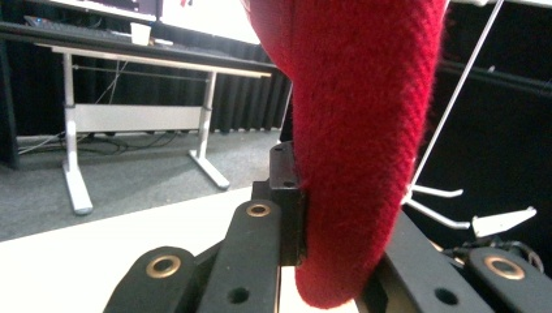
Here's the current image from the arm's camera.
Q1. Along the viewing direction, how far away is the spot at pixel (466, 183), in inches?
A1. 46.6 inches

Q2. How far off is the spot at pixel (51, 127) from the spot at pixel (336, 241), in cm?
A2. 216.3 centimetres

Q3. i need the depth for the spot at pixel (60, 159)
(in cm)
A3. 160.8 centimetres

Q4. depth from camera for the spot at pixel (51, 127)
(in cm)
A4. 171.5 centimetres

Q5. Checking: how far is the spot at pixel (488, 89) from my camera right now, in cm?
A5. 112.4 centimetres

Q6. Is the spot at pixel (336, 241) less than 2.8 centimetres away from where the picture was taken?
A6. No

